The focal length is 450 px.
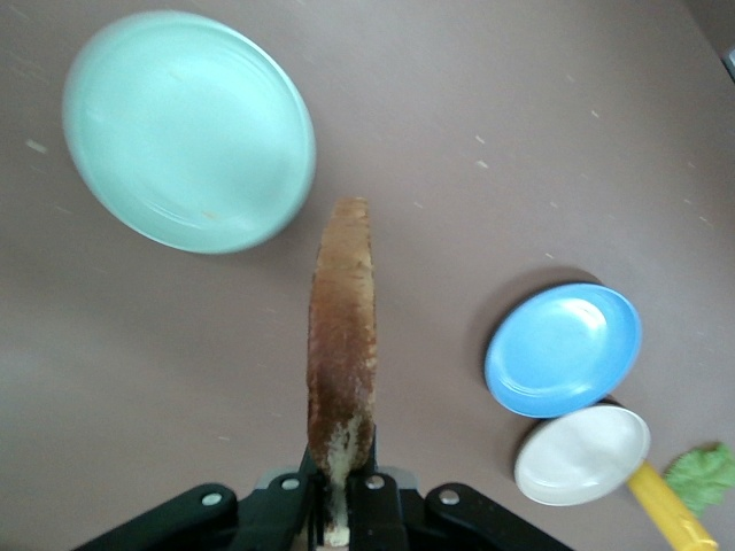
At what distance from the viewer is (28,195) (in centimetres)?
40.8

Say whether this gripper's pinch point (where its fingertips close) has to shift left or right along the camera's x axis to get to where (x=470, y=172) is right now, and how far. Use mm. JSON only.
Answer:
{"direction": "right", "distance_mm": 111}

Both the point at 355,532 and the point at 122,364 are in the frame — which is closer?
the point at 355,532

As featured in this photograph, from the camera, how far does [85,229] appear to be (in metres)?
0.428

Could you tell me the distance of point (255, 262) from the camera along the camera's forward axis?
46.6 cm

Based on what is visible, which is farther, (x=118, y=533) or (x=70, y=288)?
(x=70, y=288)

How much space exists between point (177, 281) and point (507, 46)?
1.300ft

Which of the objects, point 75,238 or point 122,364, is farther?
point 122,364

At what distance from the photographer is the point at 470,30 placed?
393mm

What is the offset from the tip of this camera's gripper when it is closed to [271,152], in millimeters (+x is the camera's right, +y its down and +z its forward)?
(-83, -182, 249)

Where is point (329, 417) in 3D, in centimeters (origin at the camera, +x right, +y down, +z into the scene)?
(-1.1, 3.6, 11.9)

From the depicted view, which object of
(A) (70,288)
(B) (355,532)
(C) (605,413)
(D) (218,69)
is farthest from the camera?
(C) (605,413)

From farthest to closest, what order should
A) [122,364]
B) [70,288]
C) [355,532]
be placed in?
1. [122,364]
2. [70,288]
3. [355,532]

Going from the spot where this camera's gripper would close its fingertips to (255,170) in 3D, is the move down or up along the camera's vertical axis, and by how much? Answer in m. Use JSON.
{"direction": "up", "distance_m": 0.166}

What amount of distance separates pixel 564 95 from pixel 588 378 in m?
0.363

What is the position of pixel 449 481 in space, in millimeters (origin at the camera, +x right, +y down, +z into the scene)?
(117, 300, 661)

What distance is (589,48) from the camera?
0.412m

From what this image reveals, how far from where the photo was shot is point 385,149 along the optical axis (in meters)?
0.431

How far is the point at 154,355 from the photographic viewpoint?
50.1 cm

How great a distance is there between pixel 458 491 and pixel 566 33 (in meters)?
0.435

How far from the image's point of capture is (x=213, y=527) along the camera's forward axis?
104 millimetres

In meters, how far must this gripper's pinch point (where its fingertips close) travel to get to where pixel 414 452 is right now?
0.499

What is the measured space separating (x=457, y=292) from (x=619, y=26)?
11.79 inches

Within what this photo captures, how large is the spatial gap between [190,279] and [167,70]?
0.200m

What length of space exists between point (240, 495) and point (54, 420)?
254mm

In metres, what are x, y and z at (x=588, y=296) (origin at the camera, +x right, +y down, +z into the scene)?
(0.261, 0.020, 0.532)

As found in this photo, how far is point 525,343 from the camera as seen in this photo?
0.555 meters
